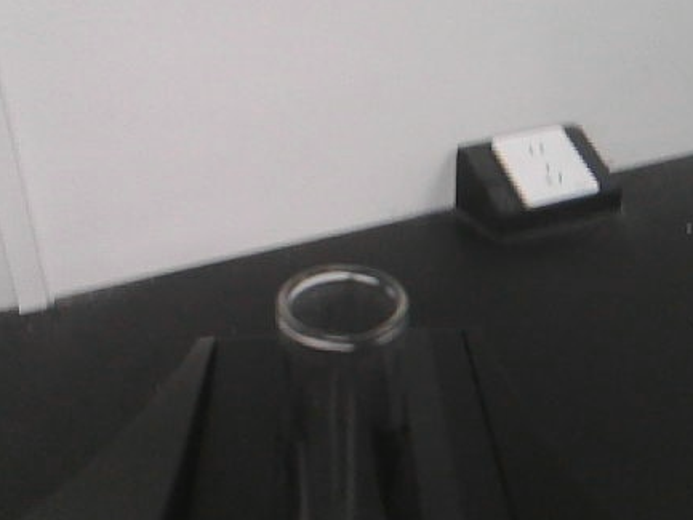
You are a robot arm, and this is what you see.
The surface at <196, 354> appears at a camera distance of 11 cm.
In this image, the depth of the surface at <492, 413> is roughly 10 cm.
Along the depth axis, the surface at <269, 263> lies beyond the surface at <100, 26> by 12 cm.
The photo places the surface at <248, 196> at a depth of 75 cm.
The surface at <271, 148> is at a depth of 74 cm.
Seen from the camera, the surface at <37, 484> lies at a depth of 51 cm.
